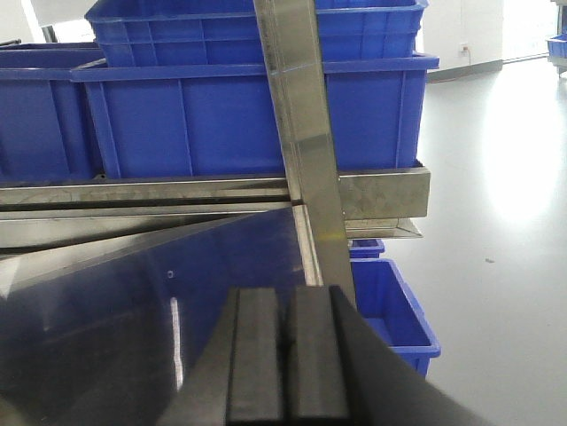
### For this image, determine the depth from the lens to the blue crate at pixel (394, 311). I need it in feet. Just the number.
3.8

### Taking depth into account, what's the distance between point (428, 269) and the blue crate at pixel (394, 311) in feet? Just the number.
2.3

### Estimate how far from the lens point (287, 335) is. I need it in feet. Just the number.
0.3

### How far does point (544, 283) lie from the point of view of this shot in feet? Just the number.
5.4

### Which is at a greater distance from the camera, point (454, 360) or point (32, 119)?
point (454, 360)

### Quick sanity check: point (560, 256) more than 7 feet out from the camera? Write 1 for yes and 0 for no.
0

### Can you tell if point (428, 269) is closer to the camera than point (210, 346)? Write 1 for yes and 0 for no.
0

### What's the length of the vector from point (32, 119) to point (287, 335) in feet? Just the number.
2.1

